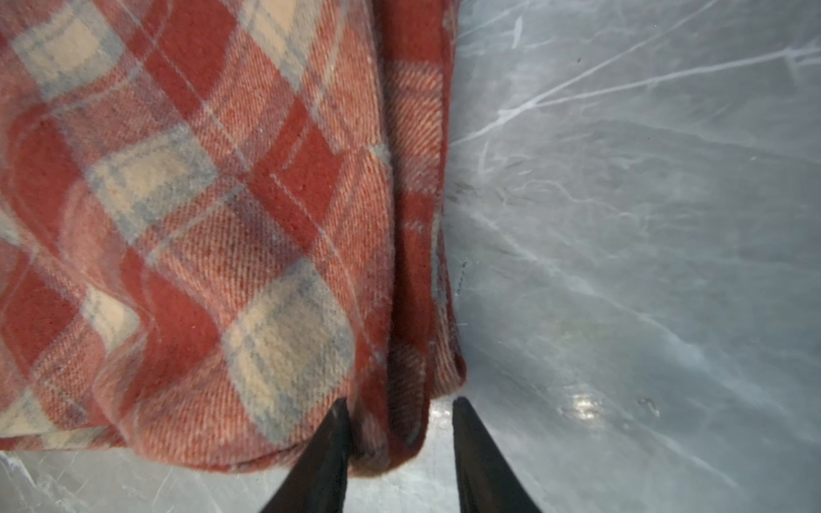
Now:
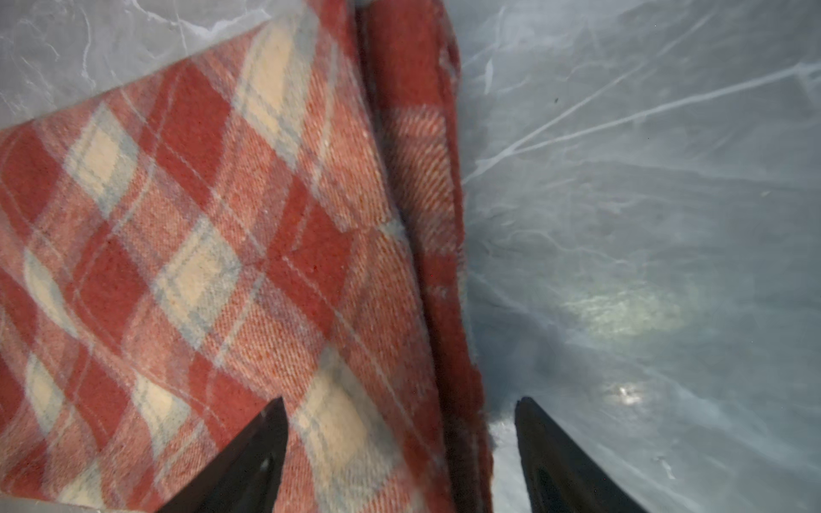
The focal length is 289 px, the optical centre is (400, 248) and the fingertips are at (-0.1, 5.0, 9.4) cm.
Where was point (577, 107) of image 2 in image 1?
[597, 68]
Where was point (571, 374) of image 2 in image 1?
[572, 320]
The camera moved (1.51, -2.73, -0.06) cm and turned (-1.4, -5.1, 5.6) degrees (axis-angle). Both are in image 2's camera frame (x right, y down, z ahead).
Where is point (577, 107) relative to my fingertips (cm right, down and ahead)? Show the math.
Same point in image 1: (597, 68)
Lens distortion: small
With the camera's turn undone = (597, 68) rotated by (1.4, 5.1, -5.6) degrees = (620, 24)
Disparity in y = 24 − 107 = -83 px
Pixels from centre = 24 − 248 = -224 px
Depth = (focal length × move down − pixels from centre × move ahead) / disparity = (289 × (-2.73) − (-224) × (-0.06)) / (-83) = (-788.97 − 13.44) / (-83) = -802.41 / (-83) = 9.7 cm
Right of the camera ≈ 5.9 cm
Down from the camera ≈ -4.4 cm
Offset = (right, down, depth) − fingertips = (5.9, -4.4, 9.7) − (-0.1, 5.0, 9.4) = (6.0, -9.4, 0.3) cm
Between the fingers? no
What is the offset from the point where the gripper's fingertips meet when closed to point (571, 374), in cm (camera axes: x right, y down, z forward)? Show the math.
Same point in image 1: (572, 320)
Lens distortion: small
With the camera's turn undone = (572, 320) rotated by (1.4, 5.1, -5.6) degrees = (614, 297)
Disparity in y = 297 − 374 = -77 px
Pixels from centre = 297 − 248 = 49 px
Depth = (focal length × move down − pixels from centre × move ahead) / disparity = (289 × (-2.73) − 49 × (-0.06)) / (-77) = (-788.97 − (-2.94)) / (-77) = -786.03 / (-77) = 10.2 cm
Right of the camera ≈ 6.1 cm
Down from the camera ≈ 4.2 cm
Offset = (right, down, depth) − fingertips = (6.1, 4.2, 10.2) − (-0.1, 5.0, 9.4) = (6.2, -0.8, 0.8) cm
Between the fingers? no
